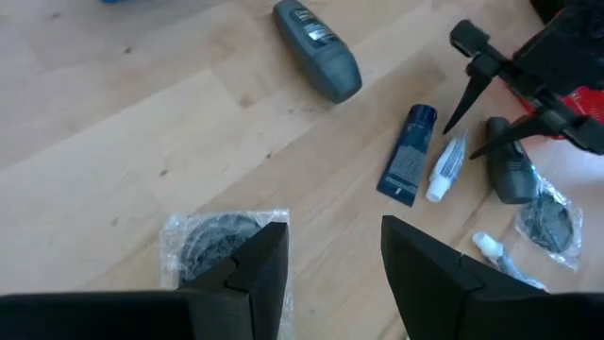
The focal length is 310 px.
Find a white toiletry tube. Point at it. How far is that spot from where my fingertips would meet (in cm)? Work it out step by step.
Where the fingertips would meet: pixel (332, 226), depth ≈ 11.0 cm
White toiletry tube: pixel (447, 169), depth ≈ 32.4 cm
Ahead = object depth - fingertip depth = 32.4 - 11.0 = 21.4 cm
Right of the fingertips ≈ 14.2 cm
Down from the fingertips ≈ -2.3 cm
Distance = √(ahead² + right² + down²) = √(21.4² + 14.2² + (-2.3)²) = 25.8 cm
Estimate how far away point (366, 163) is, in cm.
30.9
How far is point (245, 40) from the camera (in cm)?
28.3
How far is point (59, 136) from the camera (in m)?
0.21
